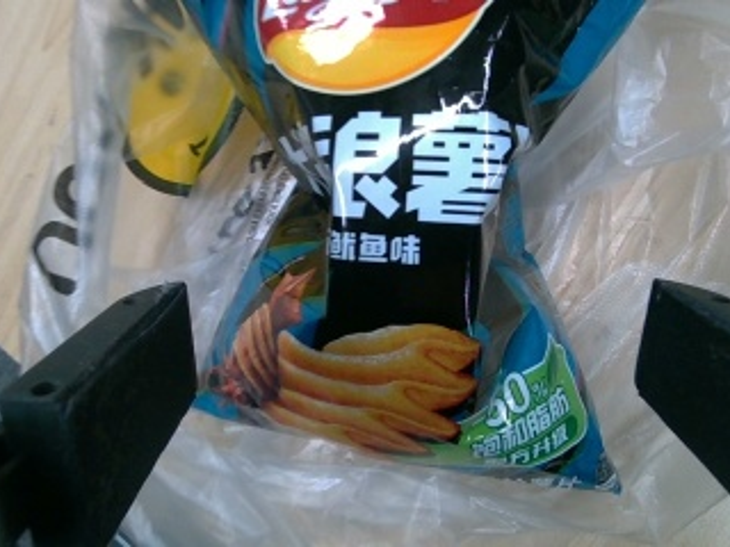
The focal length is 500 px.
What distance is the spot at <664, 231> from the camera at?
(1) 682 mm
(2) 187 mm
(3) 357 mm
(4) 98 mm
2
What distance is the spot at <284, 39> from the camera at?
(1) 115 mm
(2) 243 mm
(3) 54 mm
1
What distance is the spot at <65, 49> from the camera at?
(1) 266 mm
(2) 122 mm
1
What distance is the spot at <443, 349> from the camera at?
(1) 245 mm
(2) 113 mm
(3) 77 mm
(4) 167 mm
2
What distance is the spot at <334, 317> from the camera at?
(1) 166 mm
(2) 240 mm
(3) 115 mm
(4) 80 mm
3
What distance is the spot at <313, 452> from the camera at?
(1) 304 mm
(2) 208 mm
(3) 446 mm
(4) 142 mm
2
For this image, determine the depth of the spot at <690, 67>.
(1) 184 mm
(2) 356 mm
(3) 692 mm
(4) 95 mm
1
